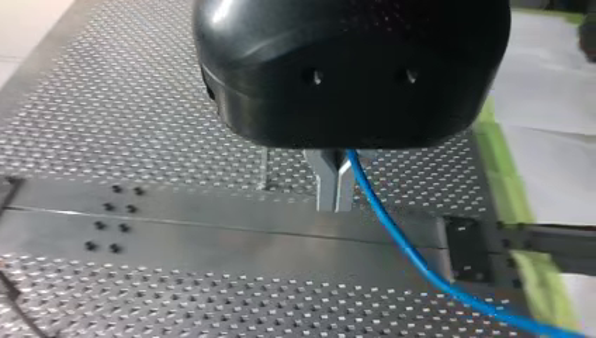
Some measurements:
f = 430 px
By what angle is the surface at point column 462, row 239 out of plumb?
88 degrees.

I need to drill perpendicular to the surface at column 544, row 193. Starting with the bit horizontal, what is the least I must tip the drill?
89 degrees.

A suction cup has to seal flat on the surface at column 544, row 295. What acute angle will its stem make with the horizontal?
87 degrees.

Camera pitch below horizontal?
48 degrees.

